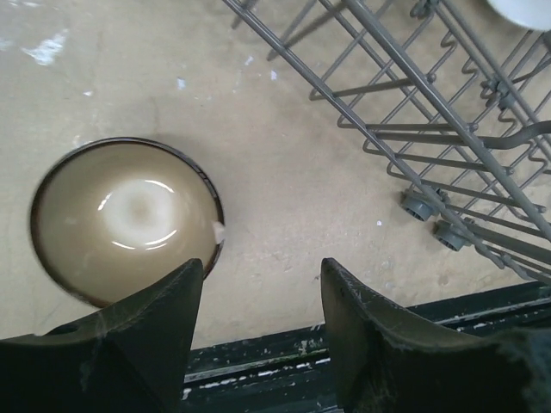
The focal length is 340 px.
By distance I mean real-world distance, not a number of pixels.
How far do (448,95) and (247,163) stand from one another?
0.614 ft

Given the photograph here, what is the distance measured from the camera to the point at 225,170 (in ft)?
0.88

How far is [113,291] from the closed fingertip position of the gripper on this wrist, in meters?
0.13

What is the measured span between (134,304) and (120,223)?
0.611ft

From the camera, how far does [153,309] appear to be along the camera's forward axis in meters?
0.09

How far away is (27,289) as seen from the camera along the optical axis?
25.2 cm

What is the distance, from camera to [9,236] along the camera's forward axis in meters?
0.24

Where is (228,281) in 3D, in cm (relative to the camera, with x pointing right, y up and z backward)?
(-4.5, -6.3, -29.3)

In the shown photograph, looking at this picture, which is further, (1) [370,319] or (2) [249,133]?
(2) [249,133]

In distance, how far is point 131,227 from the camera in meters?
0.26

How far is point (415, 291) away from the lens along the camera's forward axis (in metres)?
0.35

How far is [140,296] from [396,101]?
0.26 m

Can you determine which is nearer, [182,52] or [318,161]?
[182,52]

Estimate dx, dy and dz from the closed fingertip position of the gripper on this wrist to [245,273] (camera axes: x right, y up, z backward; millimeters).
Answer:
(-22, -31, -147)

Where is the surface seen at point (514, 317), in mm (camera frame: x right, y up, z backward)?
(279, -129, -394)

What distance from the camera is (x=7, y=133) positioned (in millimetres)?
226

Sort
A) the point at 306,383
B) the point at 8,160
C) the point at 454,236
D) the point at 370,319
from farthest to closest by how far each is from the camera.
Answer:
the point at 306,383 → the point at 454,236 → the point at 8,160 → the point at 370,319

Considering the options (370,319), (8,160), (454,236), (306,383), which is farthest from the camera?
(306,383)

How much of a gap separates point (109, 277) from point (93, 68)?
14.5 cm

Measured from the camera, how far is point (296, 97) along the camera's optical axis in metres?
0.27

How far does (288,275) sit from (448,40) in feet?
0.81

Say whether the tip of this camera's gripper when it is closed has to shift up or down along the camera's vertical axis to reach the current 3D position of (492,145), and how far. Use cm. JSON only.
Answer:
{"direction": "up", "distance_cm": 5.0}

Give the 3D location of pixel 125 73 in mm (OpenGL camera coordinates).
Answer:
(-110, 96, -235)

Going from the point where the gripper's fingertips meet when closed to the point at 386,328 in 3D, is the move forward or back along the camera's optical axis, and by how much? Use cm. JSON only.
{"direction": "back", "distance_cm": 7.6}

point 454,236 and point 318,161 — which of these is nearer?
point 318,161

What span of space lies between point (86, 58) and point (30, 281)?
0.557ft

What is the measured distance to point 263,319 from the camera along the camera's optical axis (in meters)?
0.31
